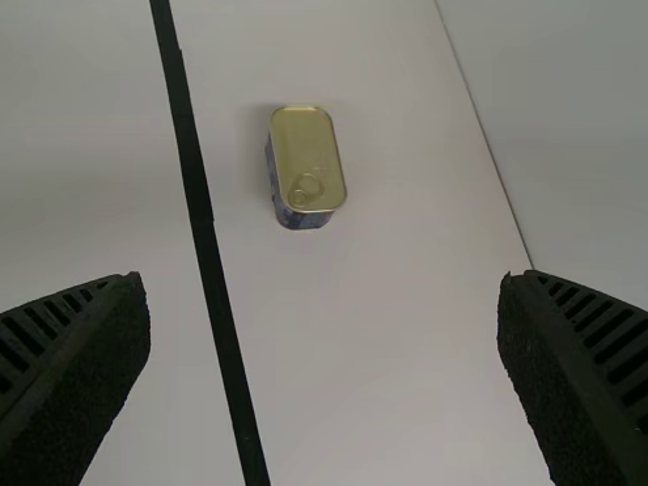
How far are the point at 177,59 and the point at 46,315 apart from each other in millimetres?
447

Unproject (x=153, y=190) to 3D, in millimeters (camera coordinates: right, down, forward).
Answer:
(-142, -44, 443)

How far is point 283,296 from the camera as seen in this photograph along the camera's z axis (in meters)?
0.44

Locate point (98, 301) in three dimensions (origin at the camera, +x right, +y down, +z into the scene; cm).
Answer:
(-4.3, 1.1, 10.2)

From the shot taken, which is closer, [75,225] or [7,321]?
[7,321]

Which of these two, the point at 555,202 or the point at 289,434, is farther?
the point at 555,202

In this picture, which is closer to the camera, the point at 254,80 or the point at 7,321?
the point at 7,321

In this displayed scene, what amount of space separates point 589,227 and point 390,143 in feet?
0.68

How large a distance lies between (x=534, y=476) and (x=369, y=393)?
16.6cm

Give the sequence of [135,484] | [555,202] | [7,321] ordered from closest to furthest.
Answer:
[7,321] < [135,484] < [555,202]

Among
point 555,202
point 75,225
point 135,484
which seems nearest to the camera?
point 135,484

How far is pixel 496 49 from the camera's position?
1.717 feet

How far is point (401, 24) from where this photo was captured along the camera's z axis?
58.4 cm

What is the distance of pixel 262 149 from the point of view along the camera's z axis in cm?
48.3

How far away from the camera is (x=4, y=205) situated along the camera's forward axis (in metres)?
0.41

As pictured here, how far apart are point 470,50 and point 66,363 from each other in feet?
1.88

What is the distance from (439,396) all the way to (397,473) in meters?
0.07

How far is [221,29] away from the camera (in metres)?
0.52

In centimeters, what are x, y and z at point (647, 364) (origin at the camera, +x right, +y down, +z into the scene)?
(5.0, 1.9, 7.5)

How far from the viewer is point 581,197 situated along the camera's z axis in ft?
1.47

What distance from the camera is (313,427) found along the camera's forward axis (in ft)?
1.32

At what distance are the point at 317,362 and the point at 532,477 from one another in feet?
0.71

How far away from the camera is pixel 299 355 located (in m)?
0.42
